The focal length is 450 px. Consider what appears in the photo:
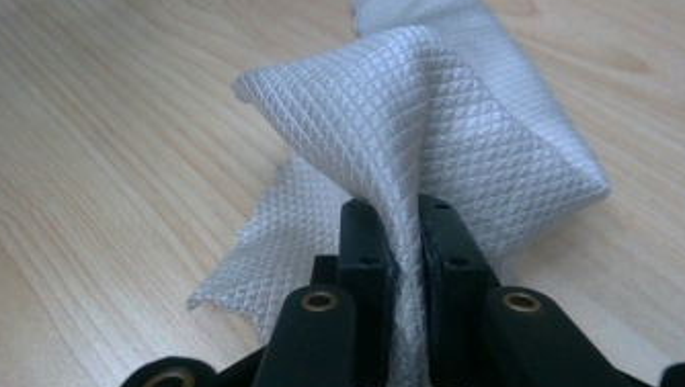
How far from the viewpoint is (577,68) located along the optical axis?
0.17 metres

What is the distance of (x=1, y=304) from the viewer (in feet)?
0.47

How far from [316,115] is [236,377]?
0.173 feet

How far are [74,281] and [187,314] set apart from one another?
4.1 centimetres

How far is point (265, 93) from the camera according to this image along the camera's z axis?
0.330 feet

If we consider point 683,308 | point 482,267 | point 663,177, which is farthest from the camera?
point 663,177

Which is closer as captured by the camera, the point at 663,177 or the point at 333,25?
the point at 663,177

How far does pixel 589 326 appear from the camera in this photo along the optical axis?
0.13 m

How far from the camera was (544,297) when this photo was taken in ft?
0.23

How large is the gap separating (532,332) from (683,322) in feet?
0.31

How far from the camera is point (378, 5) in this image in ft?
0.63

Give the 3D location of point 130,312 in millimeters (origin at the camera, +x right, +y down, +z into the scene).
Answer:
(-66, 37, 138)

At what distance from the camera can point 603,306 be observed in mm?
128

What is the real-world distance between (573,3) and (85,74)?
208 mm

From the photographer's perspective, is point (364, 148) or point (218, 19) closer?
point (364, 148)

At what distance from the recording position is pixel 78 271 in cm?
14.6

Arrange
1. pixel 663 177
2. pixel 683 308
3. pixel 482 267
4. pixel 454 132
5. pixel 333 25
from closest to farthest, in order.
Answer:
pixel 482 267
pixel 454 132
pixel 683 308
pixel 663 177
pixel 333 25

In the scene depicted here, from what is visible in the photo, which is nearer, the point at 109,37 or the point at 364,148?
the point at 364,148

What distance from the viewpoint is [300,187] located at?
0.472 ft

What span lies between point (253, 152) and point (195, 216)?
31mm

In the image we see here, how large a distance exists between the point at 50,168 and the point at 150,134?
3.8 centimetres

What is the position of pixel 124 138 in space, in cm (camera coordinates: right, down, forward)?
(-8.3, -2.1, 17.1)

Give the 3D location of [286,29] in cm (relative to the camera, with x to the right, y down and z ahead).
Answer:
(-2.4, -7.0, 19.4)
